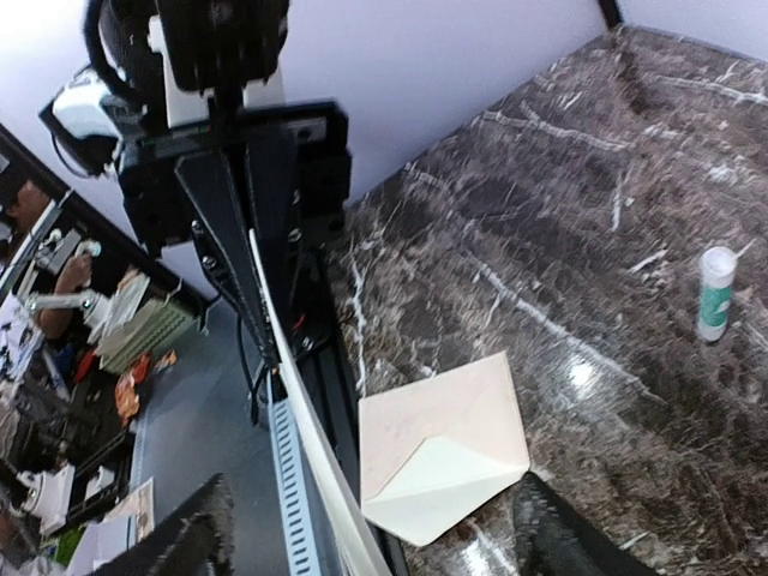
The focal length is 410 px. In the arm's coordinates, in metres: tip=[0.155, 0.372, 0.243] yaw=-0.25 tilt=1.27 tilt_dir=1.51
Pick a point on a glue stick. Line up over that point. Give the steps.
Glue stick: pixel (718, 261)
Where the gripper would land: (544, 553)
Offset right in the image: about 0.173 m
Offset up in the image: about 0.124 m
Image right, in the arm's axes = (cos(yaw), sin(yaw)) = (cos(-0.25), sin(-0.25)) = (0.969, -0.247)
Image up, in the arm's axes = (-sin(yaw), cos(yaw)) = (0.247, 0.969)
Move = offset right * image right + offset up * image up = 0.173 * (0.969, -0.247) + 0.124 * (0.247, 0.969) = (0.198, 0.077) m
Goal = tip + move = (0.155, 0.372) + (0.198, 0.077) = (0.353, 0.449) m
Distance to move = sqrt(0.198^2 + 0.077^2) = 0.212 m
Lined up already (within 0.02 m)? 0.212 >= 0.02, so no
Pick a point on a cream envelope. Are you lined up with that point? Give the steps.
Cream envelope: pixel (444, 447)
Where the gripper would land: (544, 553)
Offset right in the image: about -0.071 m
Offset up in the image: about 0.108 m
Image right, in the arm's axes = (cos(yaw), sin(yaw)) = (cos(-0.25), sin(-0.25)) = (0.969, -0.247)
Image up, in the arm's axes = (-sin(yaw), cos(yaw)) = (0.247, 0.969)
Move = offset right * image right + offset up * image up = -0.071 * (0.969, -0.247) + 0.108 * (0.247, 0.969) = (-0.042, 0.122) m
Goal = tip + move = (0.155, 0.372) + (-0.042, 0.122) = (0.113, 0.494) m
Distance to move = sqrt((-0.042)^2 + 0.122^2) = 0.129 m
Lined up (within 0.02 m)? 0.129 >= 0.02, so no
